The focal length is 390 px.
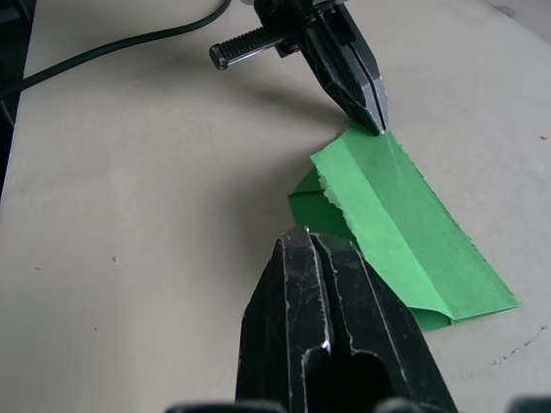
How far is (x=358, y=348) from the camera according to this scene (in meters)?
0.059

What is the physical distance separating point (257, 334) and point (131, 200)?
14.9cm

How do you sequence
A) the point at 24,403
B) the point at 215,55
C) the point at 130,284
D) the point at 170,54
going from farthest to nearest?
the point at 170,54 > the point at 215,55 > the point at 130,284 > the point at 24,403

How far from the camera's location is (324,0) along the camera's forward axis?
192mm

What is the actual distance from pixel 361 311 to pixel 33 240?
16.8 cm

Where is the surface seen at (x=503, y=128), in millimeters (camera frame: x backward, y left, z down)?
(-235, -143, -49)

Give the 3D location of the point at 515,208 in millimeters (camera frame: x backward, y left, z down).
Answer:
(-190, -122, 1)

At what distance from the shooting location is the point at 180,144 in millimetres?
221

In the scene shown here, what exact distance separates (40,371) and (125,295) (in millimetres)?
37

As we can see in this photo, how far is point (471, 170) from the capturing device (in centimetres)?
20.8

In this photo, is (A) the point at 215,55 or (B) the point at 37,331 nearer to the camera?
(B) the point at 37,331

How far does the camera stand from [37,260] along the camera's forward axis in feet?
0.561

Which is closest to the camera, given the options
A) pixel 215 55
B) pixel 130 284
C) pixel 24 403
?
pixel 24 403

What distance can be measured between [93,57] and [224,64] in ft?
0.398

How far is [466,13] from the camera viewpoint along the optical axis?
0.352 meters

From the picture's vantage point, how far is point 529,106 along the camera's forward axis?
0.252 meters

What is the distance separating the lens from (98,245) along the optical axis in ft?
0.579

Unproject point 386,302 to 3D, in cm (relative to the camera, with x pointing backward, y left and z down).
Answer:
(-6.8, -2.0, 1.7)

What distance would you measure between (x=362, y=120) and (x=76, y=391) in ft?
0.612

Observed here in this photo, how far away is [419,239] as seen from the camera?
0.174 meters

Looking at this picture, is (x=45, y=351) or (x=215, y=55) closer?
(x=45, y=351)

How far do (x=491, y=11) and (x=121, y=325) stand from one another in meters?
0.411

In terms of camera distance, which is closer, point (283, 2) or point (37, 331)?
point (37, 331)
